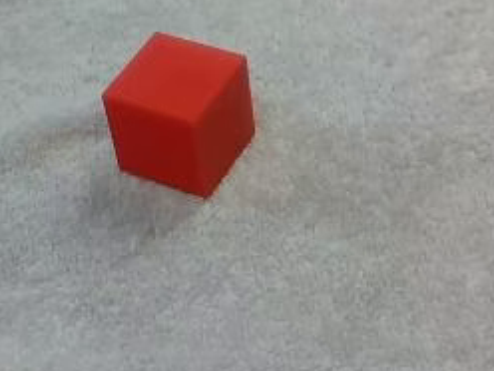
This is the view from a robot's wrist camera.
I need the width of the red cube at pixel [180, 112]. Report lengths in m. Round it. Approx. 0.06 m
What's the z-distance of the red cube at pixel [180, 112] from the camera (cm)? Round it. Approx. 42 cm
